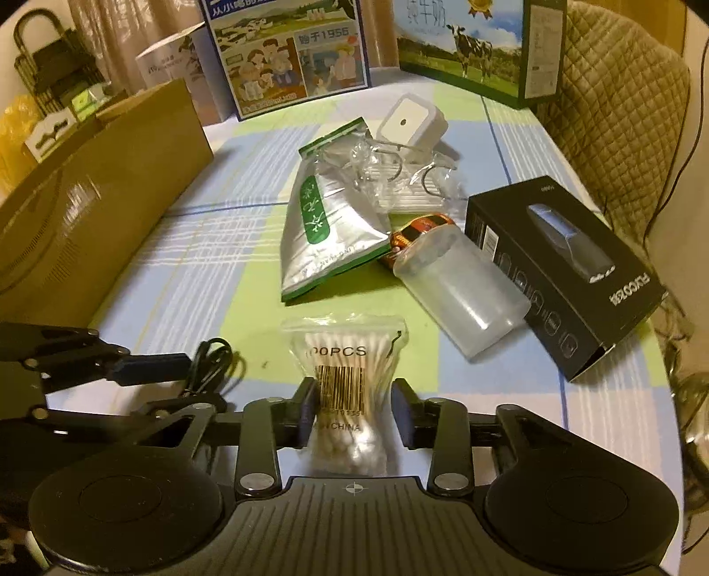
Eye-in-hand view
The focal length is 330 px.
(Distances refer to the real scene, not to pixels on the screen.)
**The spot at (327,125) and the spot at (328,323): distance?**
That's roughly 13.2in.

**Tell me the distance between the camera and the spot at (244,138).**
16.0in, roughly.

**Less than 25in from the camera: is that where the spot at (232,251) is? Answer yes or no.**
Yes

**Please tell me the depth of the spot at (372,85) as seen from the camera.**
Its depth is about 18.3in.

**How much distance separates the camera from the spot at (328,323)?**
It's roughly 6.4in from the lens.

